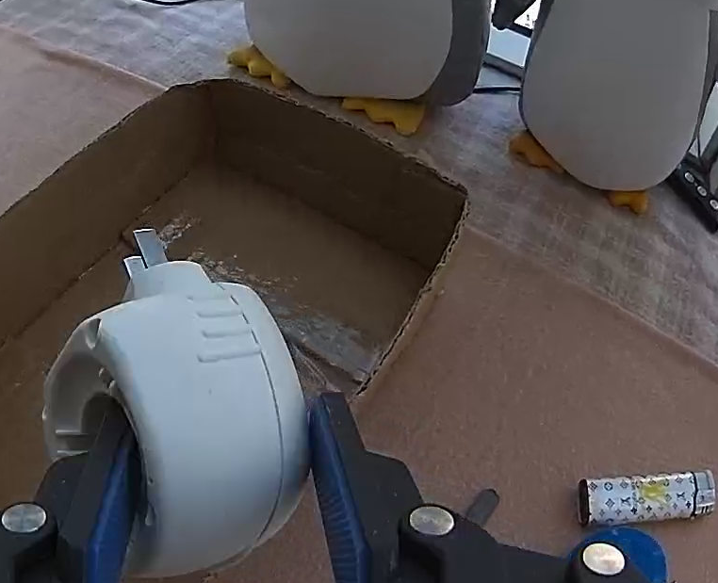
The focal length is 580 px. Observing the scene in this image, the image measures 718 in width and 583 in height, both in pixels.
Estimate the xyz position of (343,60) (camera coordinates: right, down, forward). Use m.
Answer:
(-0.006, -0.149, 0.359)

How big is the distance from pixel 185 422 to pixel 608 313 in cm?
27.5

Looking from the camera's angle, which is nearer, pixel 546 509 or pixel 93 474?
pixel 93 474

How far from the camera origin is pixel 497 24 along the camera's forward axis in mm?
340

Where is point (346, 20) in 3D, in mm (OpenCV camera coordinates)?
(-2, -168, 337)

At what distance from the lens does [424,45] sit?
340 millimetres

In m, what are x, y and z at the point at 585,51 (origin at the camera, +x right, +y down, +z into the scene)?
(0.140, -0.135, 0.304)

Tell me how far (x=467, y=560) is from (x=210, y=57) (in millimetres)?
419

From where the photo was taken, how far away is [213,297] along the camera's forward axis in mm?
117

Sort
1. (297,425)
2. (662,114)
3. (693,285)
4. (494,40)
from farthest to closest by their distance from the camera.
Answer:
(494,40)
(693,285)
(662,114)
(297,425)

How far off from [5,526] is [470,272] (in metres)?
0.275

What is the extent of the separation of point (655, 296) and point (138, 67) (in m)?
0.396

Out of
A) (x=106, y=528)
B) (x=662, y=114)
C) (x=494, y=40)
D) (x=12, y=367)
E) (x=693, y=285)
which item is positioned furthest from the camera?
(x=494, y=40)

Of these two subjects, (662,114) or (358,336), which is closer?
(358,336)

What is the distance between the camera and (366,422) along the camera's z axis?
26.0 cm

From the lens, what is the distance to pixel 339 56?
0.356 m

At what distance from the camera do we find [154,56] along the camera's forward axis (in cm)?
40.9

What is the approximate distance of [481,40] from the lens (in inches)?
13.87

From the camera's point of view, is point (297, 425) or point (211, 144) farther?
point (211, 144)

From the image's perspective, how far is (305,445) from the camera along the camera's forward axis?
4.37 inches

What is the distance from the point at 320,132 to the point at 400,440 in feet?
0.504

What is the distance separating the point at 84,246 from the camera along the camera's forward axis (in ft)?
0.896

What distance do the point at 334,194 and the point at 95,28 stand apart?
29.8 cm
